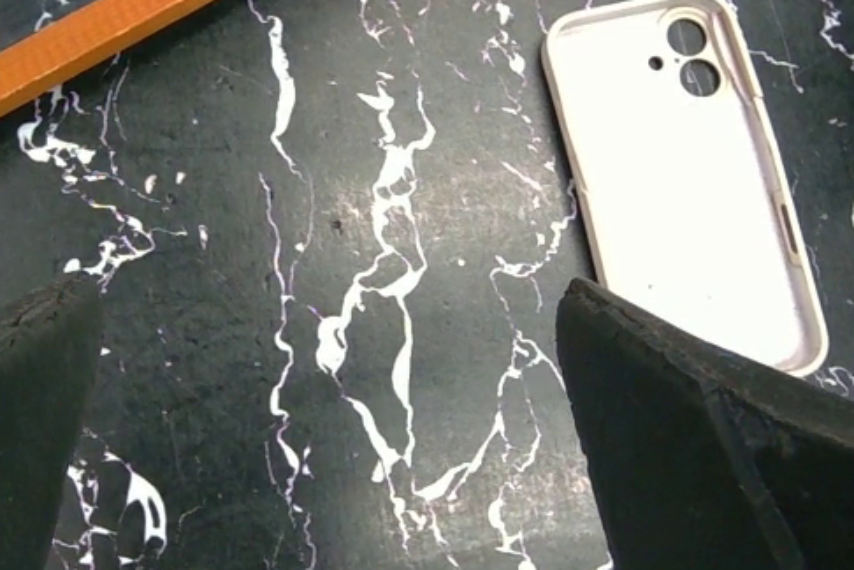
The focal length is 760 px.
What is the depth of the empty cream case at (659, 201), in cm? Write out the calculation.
Real span ~ 7.9 cm
Endpoints: (584, 220), (782, 170)
Span in pixels = sqrt((782 - 584)**2 + (220 - 170)**2) = 204 px
Depth = focal length * real span / span in pixels = 760 * 7.9 / 204 = 29.4 cm
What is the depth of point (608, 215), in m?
0.289
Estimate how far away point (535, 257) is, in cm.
28.8
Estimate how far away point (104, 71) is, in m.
0.298
